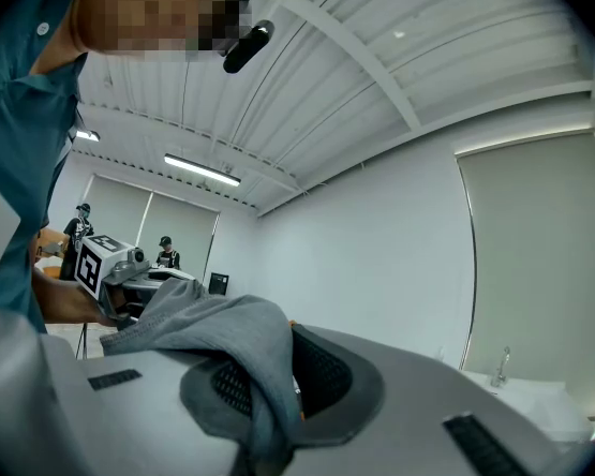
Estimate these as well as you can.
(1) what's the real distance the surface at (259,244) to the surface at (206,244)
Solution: 1.32 m
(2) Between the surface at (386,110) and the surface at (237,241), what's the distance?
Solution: 3.80 m
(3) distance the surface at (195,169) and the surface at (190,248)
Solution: 2.12 m
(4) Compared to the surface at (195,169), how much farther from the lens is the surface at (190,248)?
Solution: 1.37 m
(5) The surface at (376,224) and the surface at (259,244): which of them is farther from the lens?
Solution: the surface at (259,244)
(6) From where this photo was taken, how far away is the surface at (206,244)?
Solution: 3.56 m
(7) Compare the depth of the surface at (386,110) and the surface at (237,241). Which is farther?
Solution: the surface at (237,241)
